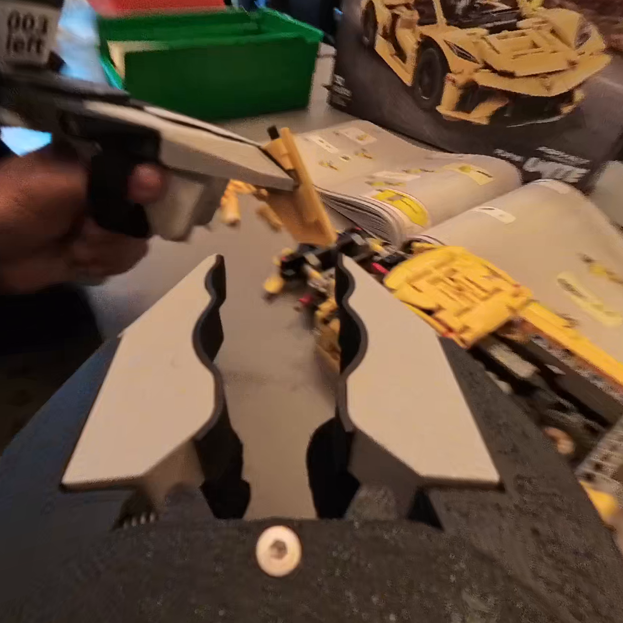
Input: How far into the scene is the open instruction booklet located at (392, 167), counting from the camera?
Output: 44.2 centimeters
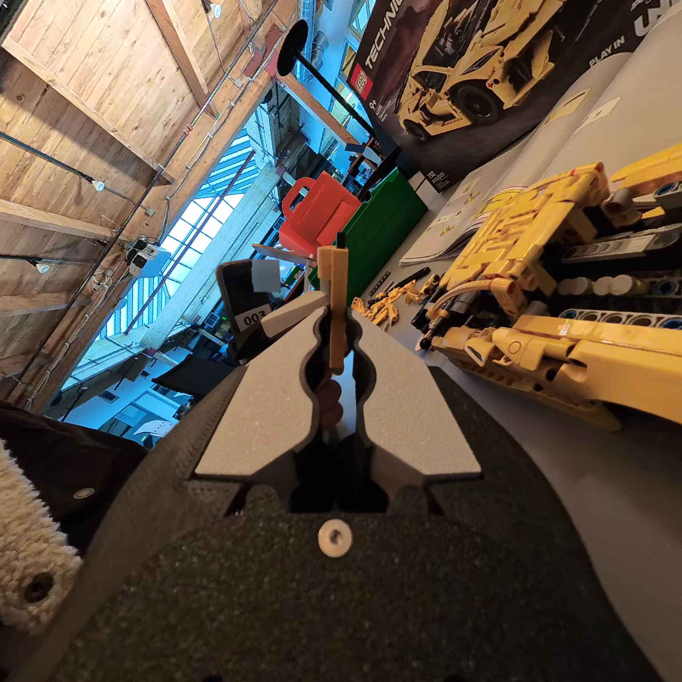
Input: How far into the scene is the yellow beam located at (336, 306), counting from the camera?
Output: 14.2 centimeters
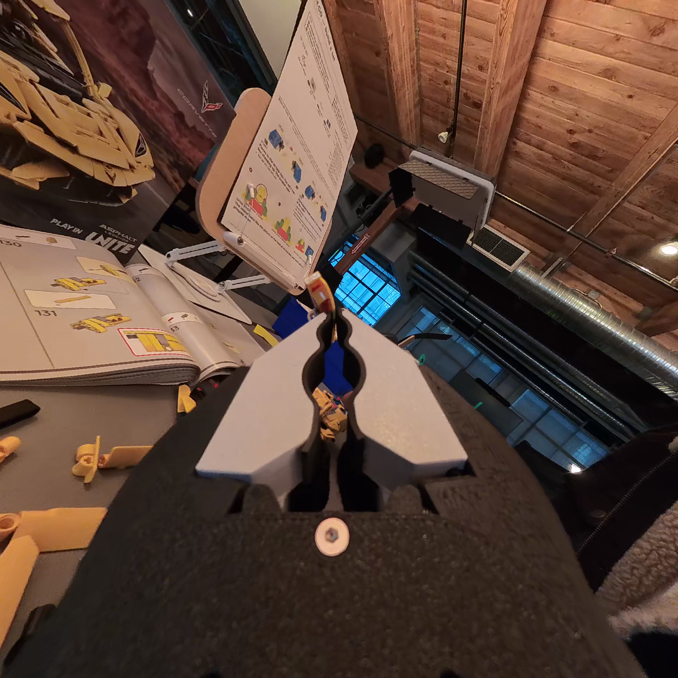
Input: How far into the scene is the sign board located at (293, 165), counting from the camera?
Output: 52.9 centimeters
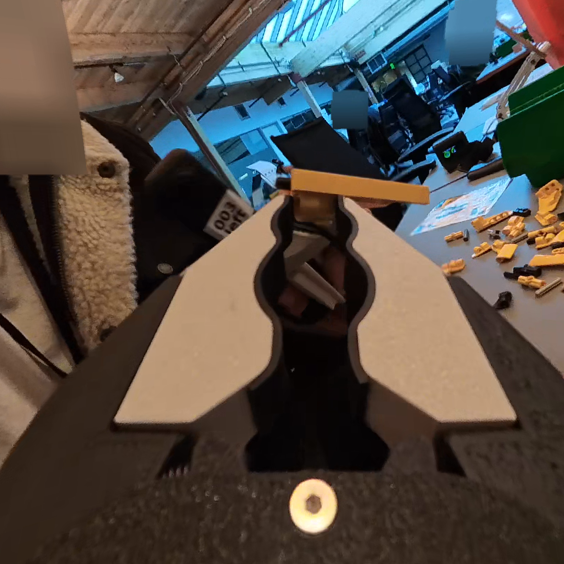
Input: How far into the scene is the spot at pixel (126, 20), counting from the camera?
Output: 426.3 centimeters
